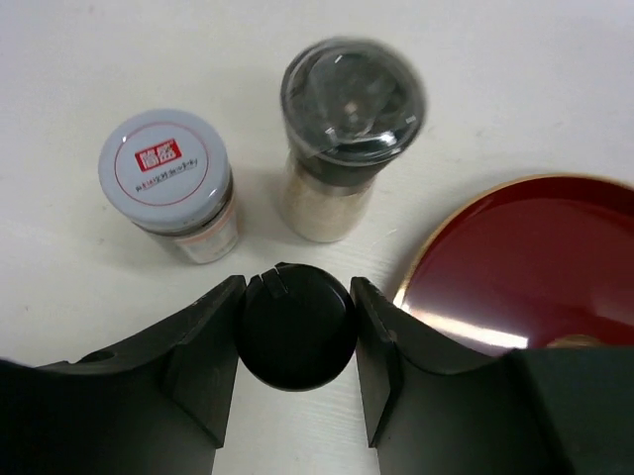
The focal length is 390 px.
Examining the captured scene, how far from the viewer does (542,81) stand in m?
0.339

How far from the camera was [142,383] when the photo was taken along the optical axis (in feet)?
0.200

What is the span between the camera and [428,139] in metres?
0.313

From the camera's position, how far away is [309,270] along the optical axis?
0.132 metres

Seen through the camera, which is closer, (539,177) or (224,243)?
(224,243)

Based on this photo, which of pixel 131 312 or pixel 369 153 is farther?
pixel 131 312

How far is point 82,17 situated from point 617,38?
480 millimetres

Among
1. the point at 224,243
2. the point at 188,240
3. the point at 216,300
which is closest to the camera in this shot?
the point at 216,300

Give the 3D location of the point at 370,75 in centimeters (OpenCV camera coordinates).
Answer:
(2.7, -7.3, 16.7)

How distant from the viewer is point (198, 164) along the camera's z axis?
0.190 metres

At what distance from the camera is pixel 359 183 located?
19.2cm

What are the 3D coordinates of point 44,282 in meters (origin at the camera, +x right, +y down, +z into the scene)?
(-0.179, 0.027, 0.258)

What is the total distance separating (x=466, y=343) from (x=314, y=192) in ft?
0.512

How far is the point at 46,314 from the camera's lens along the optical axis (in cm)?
25.3

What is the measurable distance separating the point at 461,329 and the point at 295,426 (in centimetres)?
13.1

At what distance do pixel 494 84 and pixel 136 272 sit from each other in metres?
0.330

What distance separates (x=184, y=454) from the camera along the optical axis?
82mm

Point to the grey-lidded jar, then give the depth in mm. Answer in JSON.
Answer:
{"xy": [168, 178], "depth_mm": 187}
